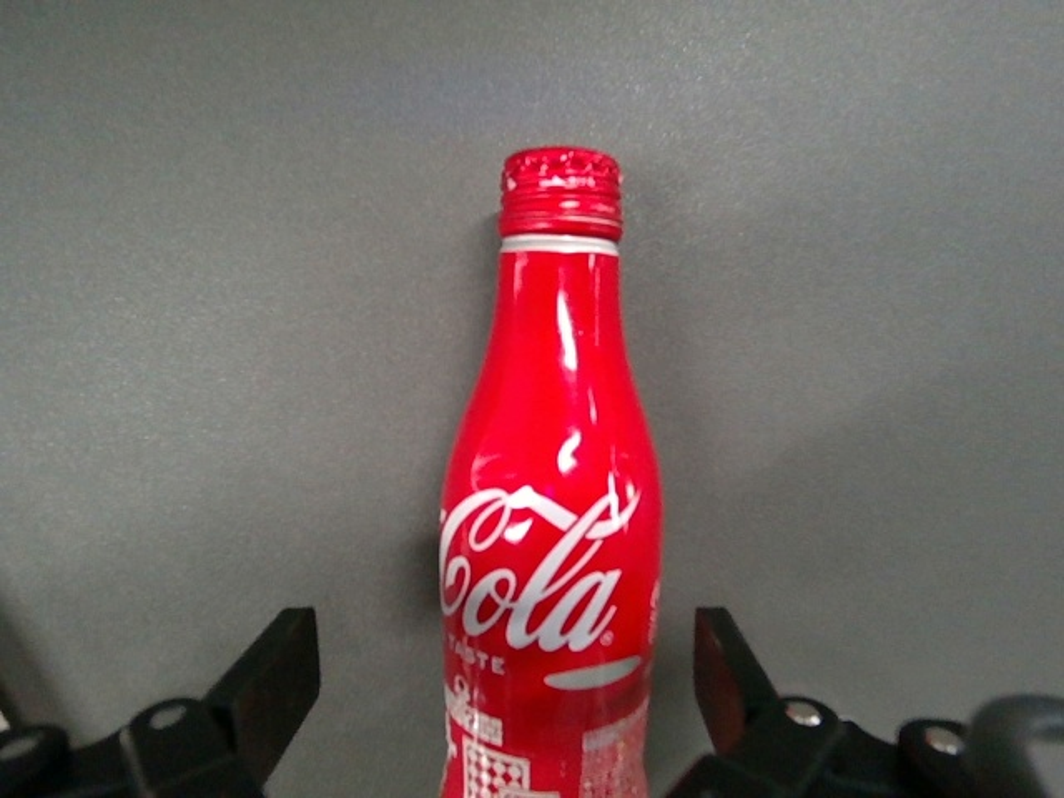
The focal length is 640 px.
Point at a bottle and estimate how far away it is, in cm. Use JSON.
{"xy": [552, 494], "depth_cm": 12.7}
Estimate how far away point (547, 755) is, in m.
0.132
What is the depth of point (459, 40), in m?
0.165
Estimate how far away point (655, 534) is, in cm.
14.0
